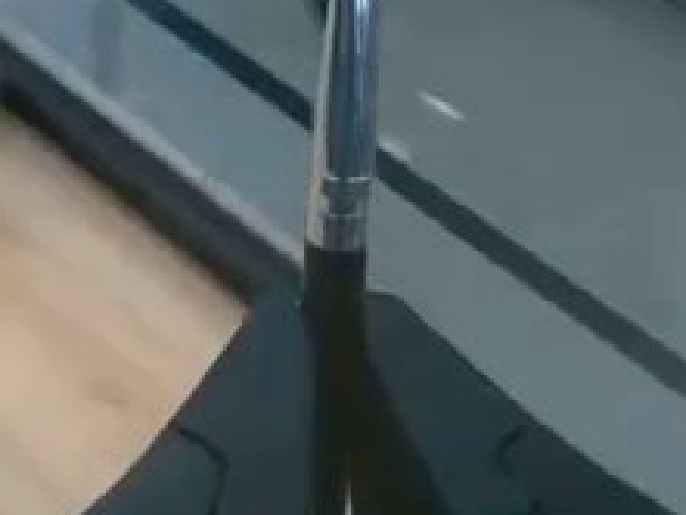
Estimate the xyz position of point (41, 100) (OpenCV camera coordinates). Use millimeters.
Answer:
(-124, -64, 399)

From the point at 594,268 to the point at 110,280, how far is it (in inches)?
59.11

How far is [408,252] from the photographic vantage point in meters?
1.689

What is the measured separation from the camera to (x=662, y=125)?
212.0 centimetres

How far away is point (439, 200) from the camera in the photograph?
1.768 metres

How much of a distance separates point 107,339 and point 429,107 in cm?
164.8

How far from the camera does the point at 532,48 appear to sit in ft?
7.156

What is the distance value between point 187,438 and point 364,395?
0.75 inches

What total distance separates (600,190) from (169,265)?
1.645 metres

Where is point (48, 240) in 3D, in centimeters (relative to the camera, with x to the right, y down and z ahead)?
(-11.2, -0.6, 37.2)

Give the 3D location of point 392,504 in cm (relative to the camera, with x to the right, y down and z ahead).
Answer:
(0.3, 1.9, 7.9)

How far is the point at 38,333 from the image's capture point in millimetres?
345

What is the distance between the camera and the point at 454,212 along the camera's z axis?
5.788ft

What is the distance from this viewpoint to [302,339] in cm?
9.4

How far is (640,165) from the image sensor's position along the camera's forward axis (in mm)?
2014

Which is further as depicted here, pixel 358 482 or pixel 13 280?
pixel 13 280

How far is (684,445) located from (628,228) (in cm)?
44.8

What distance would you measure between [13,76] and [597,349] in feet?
4.552

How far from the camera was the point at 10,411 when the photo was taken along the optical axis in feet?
1.061
